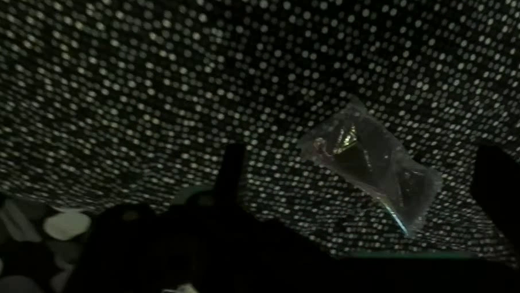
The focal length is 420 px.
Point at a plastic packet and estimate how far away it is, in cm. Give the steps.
Pixel: (350, 144)
Edges: (357, 187), (394, 137)
Span in the image = √((394 − 357)² + (187 − 137)²) = 62 px
True span ≈ 5.2 cm
Depth = focal length × true span ÷ span in the image = 420 × 5.2 ÷ 62 = 35.2 cm
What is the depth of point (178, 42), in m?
0.27
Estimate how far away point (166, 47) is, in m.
0.27
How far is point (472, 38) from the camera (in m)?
0.30
